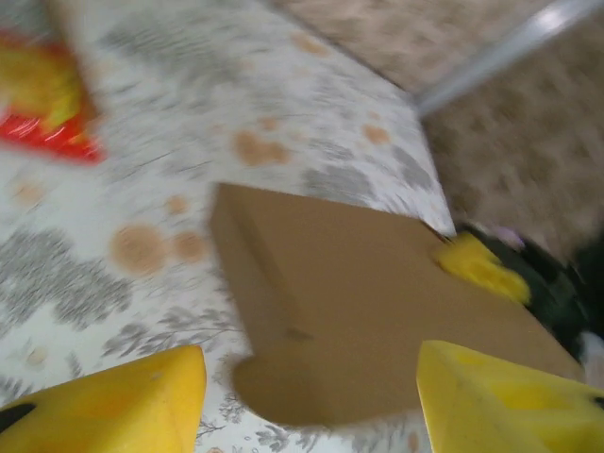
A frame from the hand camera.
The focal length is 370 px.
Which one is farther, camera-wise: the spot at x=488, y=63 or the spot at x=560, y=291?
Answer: the spot at x=488, y=63
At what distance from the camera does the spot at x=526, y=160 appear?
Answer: roughly 68.2 cm
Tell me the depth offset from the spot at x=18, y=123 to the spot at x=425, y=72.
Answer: roughly 54.8 cm
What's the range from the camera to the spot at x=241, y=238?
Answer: roughly 20.4 cm
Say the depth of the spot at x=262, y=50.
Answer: roughly 48.7 cm
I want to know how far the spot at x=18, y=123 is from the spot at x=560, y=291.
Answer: roughly 39.4 cm
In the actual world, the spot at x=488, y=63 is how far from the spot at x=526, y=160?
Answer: roughly 21.6 cm
